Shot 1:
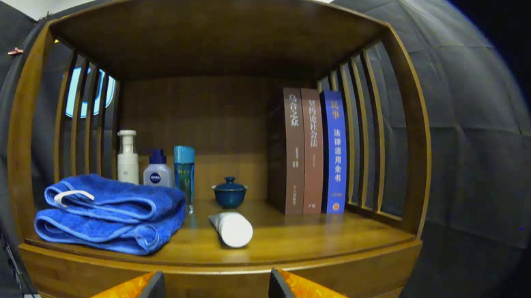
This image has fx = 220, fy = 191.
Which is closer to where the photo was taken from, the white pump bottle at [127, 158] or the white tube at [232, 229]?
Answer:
the white tube
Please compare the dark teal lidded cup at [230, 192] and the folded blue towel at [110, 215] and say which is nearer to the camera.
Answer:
the folded blue towel
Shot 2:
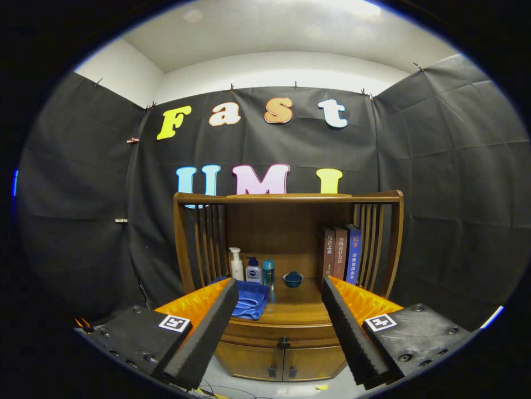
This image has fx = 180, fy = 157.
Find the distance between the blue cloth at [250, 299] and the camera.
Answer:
42.3 centimeters
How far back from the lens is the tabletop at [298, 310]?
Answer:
43.1 centimeters
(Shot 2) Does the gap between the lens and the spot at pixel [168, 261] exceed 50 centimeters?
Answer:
yes
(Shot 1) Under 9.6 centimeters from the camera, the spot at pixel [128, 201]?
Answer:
no
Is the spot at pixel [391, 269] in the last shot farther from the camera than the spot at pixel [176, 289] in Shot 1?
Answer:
yes
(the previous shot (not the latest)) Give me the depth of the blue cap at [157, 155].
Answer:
39.9 centimeters
